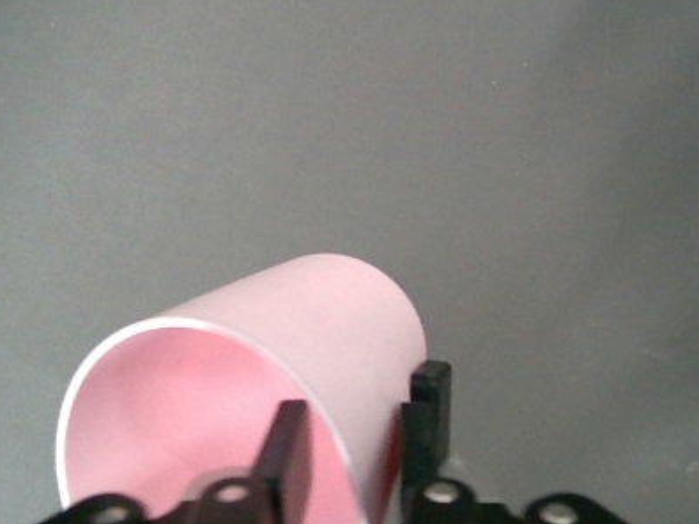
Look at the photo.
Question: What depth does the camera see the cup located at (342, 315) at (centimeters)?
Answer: 17.7 centimeters

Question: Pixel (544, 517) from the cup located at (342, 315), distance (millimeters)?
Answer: 77 millimeters

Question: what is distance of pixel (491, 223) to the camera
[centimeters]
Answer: 57.7 centimeters

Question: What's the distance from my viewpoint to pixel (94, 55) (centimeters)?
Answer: 53.2 centimeters

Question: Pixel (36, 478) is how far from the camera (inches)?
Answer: 29.1 inches

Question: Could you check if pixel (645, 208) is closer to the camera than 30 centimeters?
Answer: no

